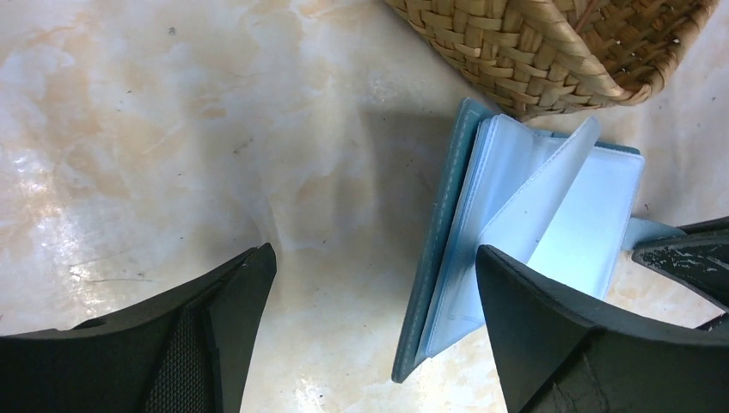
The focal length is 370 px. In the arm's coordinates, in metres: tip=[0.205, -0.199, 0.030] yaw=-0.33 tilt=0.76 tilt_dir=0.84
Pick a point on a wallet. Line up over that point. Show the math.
Wallet: pixel (537, 189)
Going straight down, the gripper lands at: (355, 242)
Error right in the picture: about 0.066 m
Error up in the picture: about 0.026 m
Picture right, in the arm's axes = (cos(yaw), sin(yaw)) = (cos(-0.33), sin(-0.33)) = (0.946, -0.324)
Picture up, in the arm's axes = (-sin(yaw), cos(yaw)) = (0.324, 0.946)
Move = error right * picture right + error up * picture up = 0.066 * (0.946, -0.324) + 0.026 * (0.324, 0.946) = (0.071, 0.003) m
New position = tip + move = (0.205, -0.199) + (0.071, 0.003) = (0.276, -0.196) m
Length of the move = sqrt(0.071^2 + 0.003^2) = 0.071 m
Already lined up (within 0.02 m)? 0.071 >= 0.02, so no
